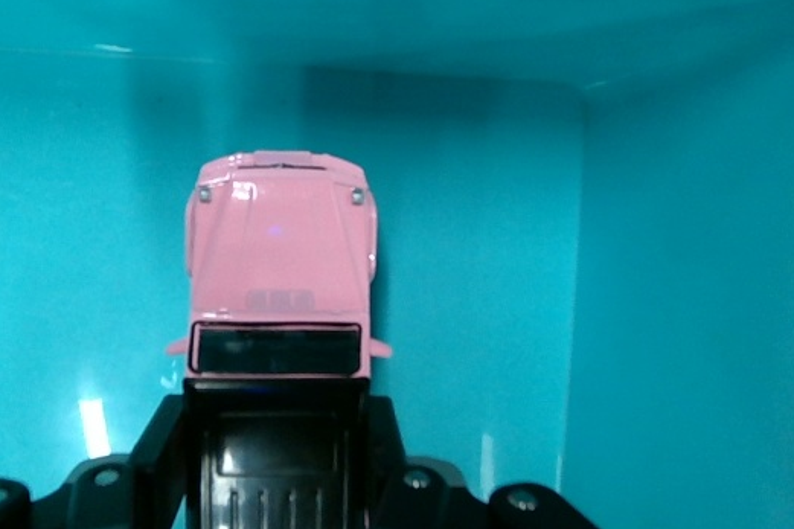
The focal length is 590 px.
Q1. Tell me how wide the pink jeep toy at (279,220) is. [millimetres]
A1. Something like 51 millimetres.

